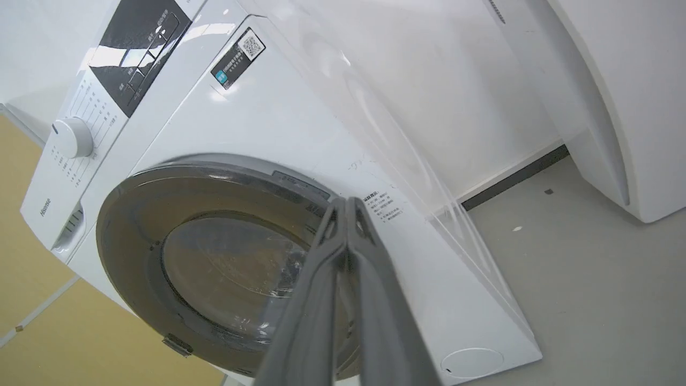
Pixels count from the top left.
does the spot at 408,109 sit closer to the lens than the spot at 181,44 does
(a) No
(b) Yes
a
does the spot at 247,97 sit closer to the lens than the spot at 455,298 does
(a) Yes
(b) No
a
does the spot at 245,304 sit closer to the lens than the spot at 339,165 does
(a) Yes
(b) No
b
